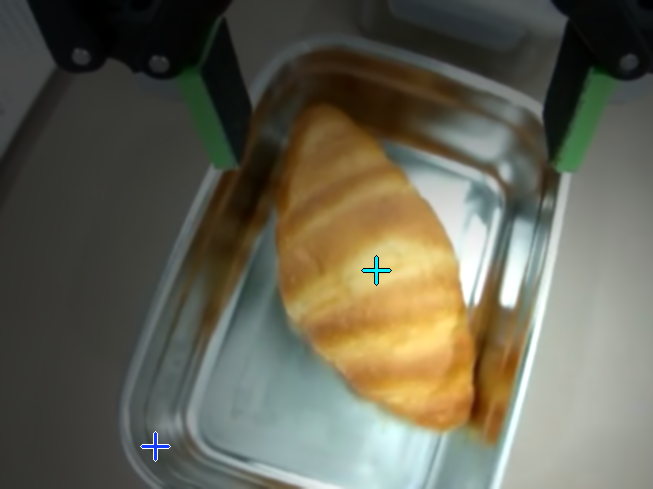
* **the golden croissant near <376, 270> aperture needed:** 0.065 metres
